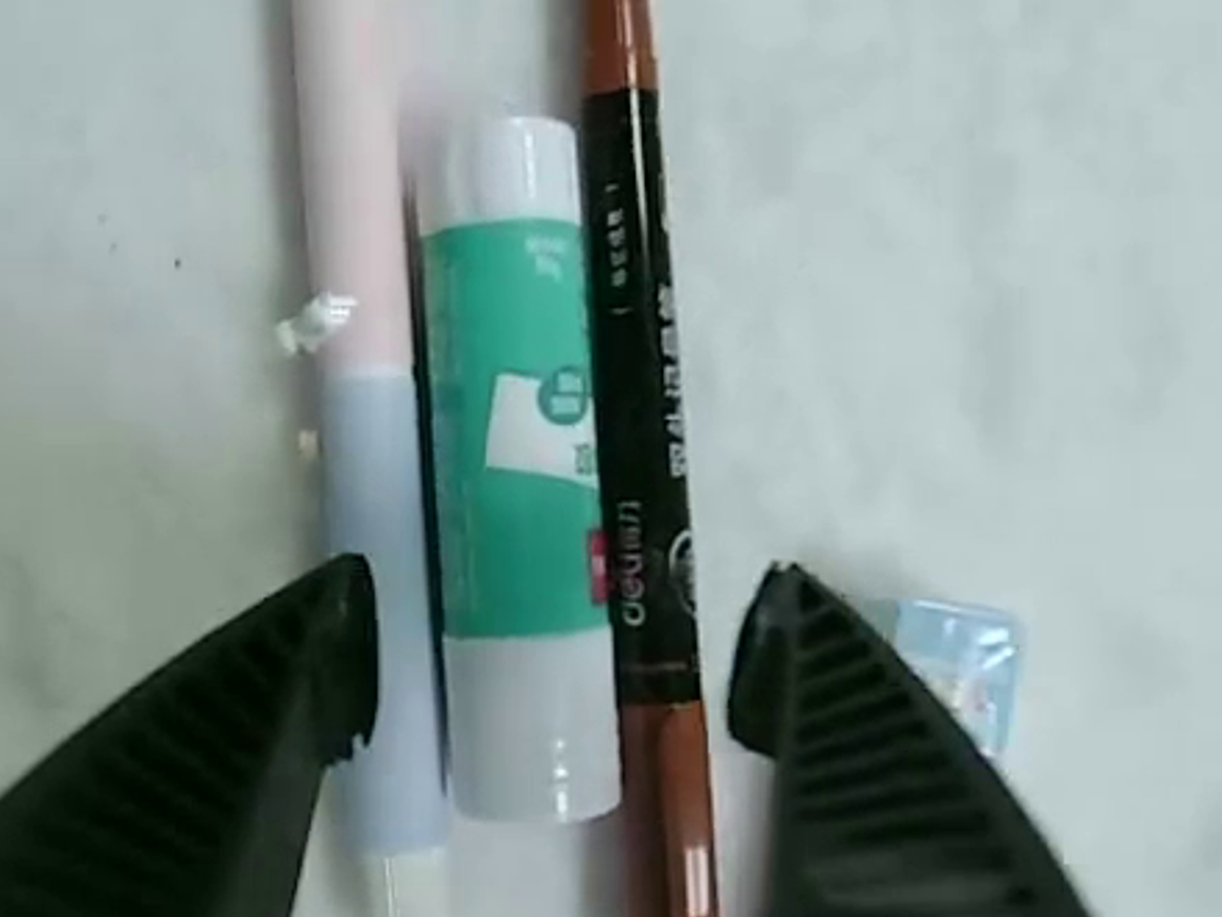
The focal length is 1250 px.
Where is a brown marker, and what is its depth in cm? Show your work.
Position in the image: (642, 448)
Opposite edges: (602, 473), (685, 468)
Size in the image = sqrt((685 - 602)**2 + (473 - 468)**2) = 83 px
Physical size ~ 1.0 cm
Depth = focal length * physical size / size in the image = 1250 * 1.0 / 83 = 15.1 cm
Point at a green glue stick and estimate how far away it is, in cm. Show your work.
Position in the image: (501, 212)
Opposite edges: (494, 117), (539, 822)
Size in the image = sqrt((539 - 494)**2 + (822 - 117)**2) = 706 px
Physical size ~ 8.4 cm
Depth = focal length * physical size / size in the image = 1250 * 8.4 / 706 = 14.9 cm
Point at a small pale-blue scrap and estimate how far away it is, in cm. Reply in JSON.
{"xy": [962, 646], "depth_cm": 15.2}
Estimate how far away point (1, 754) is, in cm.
15.7
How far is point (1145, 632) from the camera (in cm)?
16.6
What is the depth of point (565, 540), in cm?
14.8
